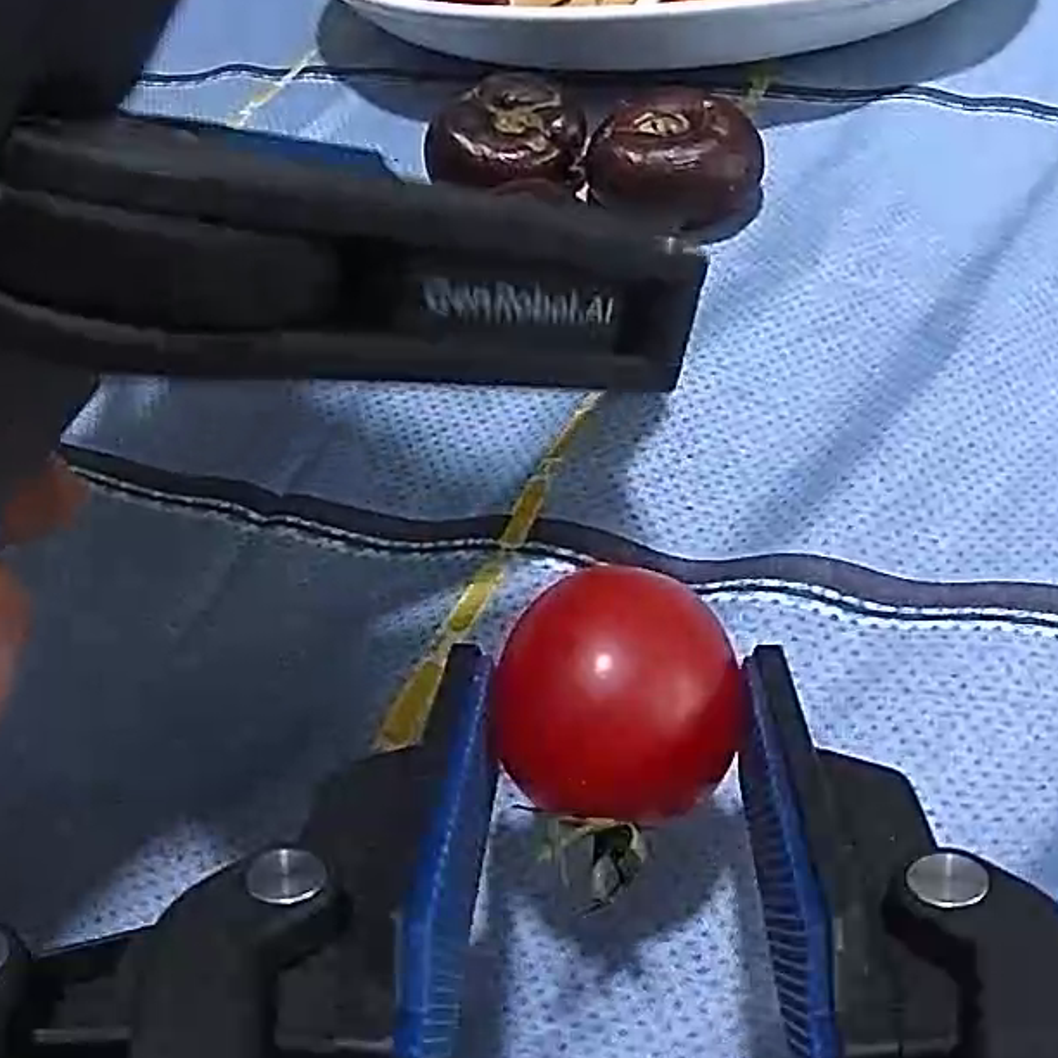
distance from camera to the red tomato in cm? About 10.9 centimetres from the camera.
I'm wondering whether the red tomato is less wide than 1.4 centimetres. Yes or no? no
